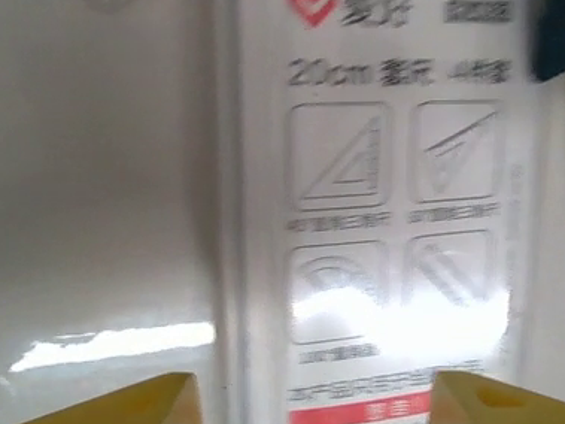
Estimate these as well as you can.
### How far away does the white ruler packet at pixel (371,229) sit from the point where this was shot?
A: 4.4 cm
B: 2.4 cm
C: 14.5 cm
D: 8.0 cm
C

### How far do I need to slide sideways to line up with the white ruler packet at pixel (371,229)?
right by 1.5 cm

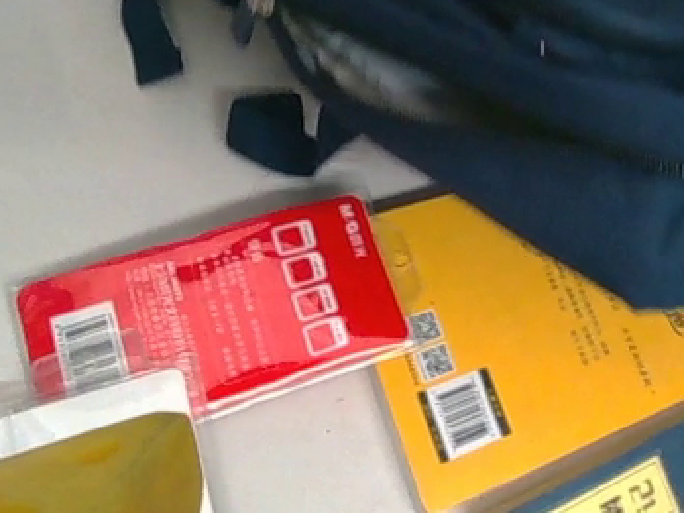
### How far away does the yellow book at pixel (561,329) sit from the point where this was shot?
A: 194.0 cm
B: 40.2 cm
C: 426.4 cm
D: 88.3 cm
B

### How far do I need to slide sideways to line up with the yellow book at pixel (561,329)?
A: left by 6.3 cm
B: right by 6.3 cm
B

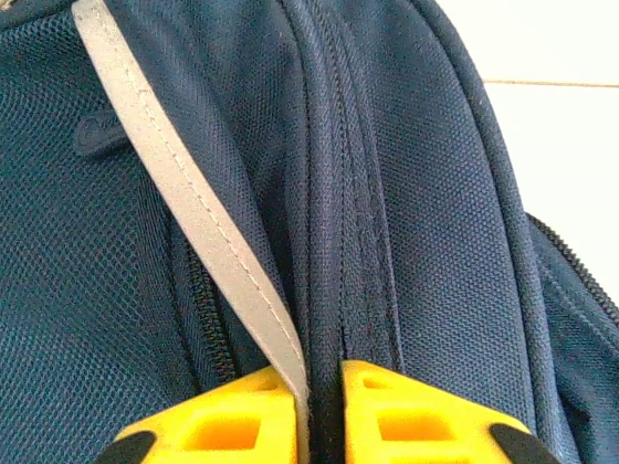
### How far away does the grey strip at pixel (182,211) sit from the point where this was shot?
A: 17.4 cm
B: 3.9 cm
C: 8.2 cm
C

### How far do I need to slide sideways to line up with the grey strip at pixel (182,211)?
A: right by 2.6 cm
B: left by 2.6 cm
B

